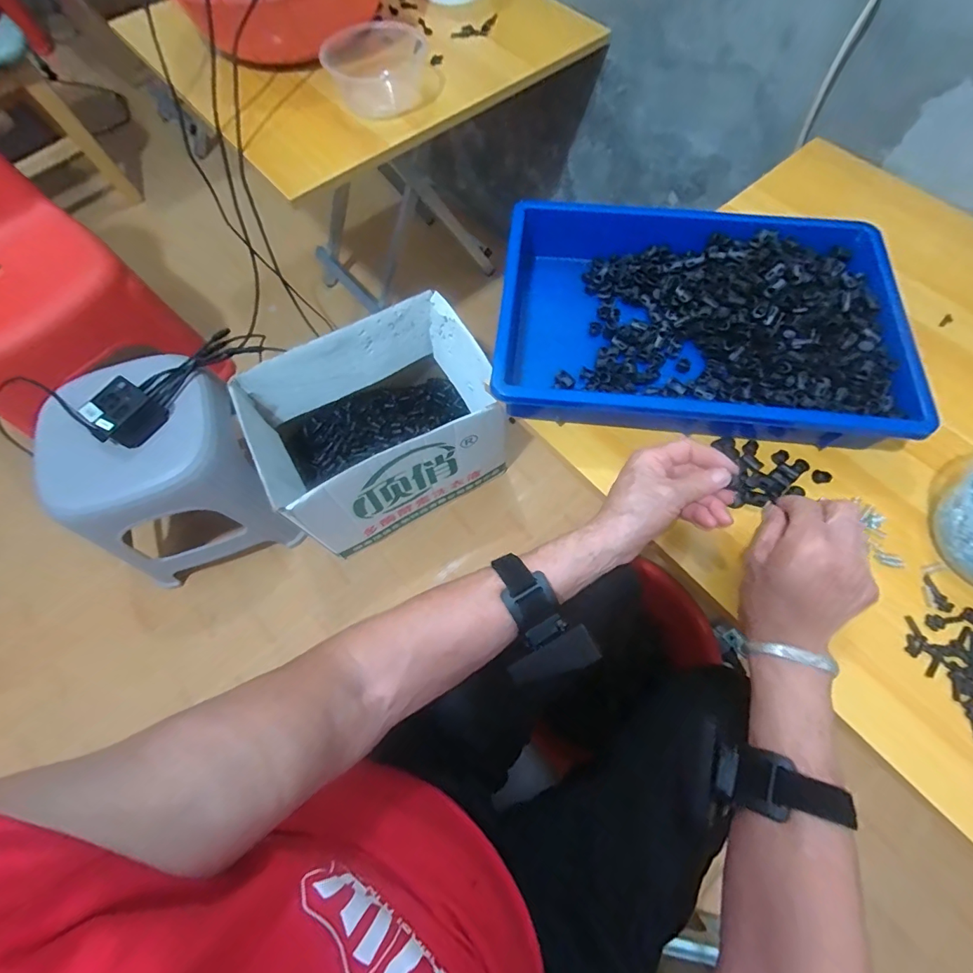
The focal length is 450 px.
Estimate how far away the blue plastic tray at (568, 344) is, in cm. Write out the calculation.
Opposite edges: (498, 313), (915, 341)
True size ≈ 42.0 cm
Apparent size = √((915 - 498)² + (341 - 313)²) = 418 px
Depth = focal length × true size / apparent size = 450 × 42.0 / 418 = 45.2 cm
